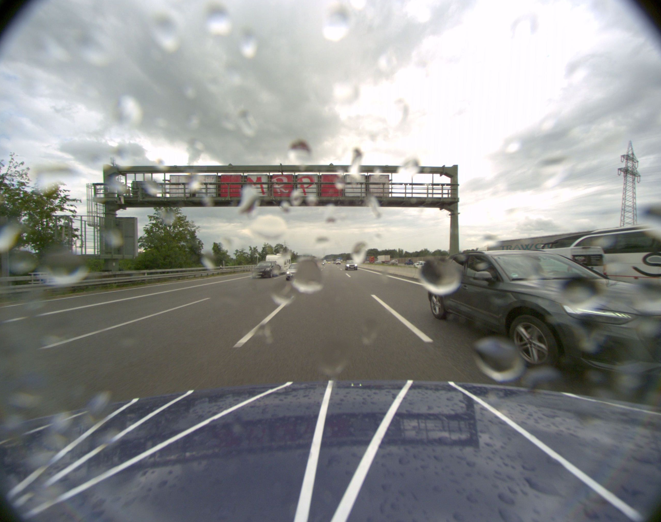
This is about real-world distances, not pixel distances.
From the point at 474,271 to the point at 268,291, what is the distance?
9989 millimetres

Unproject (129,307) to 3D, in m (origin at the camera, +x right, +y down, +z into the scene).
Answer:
(-8.00, 1.86, 9.36)

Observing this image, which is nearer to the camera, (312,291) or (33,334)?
(33,334)

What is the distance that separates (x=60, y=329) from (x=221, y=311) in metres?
3.95

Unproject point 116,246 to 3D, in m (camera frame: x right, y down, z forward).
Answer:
(-15.98, -1.08, 17.59)

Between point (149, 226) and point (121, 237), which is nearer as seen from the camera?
point (121, 237)

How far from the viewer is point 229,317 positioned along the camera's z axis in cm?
711

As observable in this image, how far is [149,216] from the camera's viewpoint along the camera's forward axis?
41.3 m

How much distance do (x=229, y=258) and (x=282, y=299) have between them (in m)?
61.1

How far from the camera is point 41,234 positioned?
2396 centimetres

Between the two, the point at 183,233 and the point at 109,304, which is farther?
the point at 183,233

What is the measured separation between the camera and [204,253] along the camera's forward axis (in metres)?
52.5

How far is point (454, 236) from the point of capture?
16998 mm

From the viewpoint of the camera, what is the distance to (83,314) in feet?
27.0

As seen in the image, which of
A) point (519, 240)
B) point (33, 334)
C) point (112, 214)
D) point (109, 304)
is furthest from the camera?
point (519, 240)

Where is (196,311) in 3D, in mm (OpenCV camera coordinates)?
(-4703, 1799, 8233)

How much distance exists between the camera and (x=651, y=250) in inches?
478

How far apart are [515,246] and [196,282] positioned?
33134 millimetres

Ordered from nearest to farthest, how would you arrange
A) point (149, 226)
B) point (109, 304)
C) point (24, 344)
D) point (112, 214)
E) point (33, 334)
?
point (24, 344) < point (33, 334) < point (109, 304) < point (112, 214) < point (149, 226)

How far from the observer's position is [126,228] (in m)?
17.8

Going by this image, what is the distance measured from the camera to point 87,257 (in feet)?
49.0

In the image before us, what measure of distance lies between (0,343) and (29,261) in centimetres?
2314

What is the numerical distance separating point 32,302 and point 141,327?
32.3 ft
